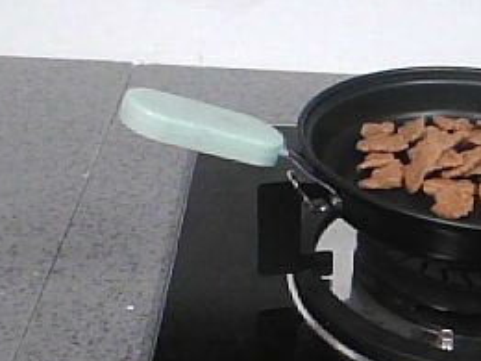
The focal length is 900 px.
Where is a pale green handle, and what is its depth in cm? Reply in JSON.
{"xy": [167, 117], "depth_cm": 34.2}
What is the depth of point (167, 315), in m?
0.429
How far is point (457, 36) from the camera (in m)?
0.676
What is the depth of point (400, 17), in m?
0.667
